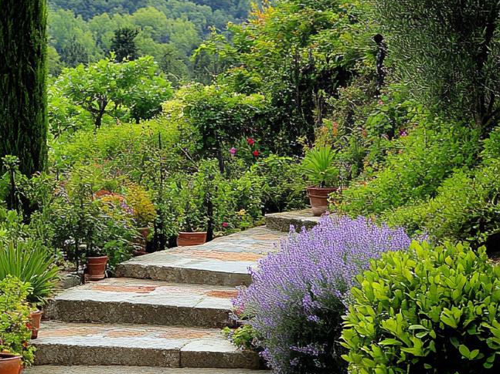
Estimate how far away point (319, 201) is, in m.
9.39
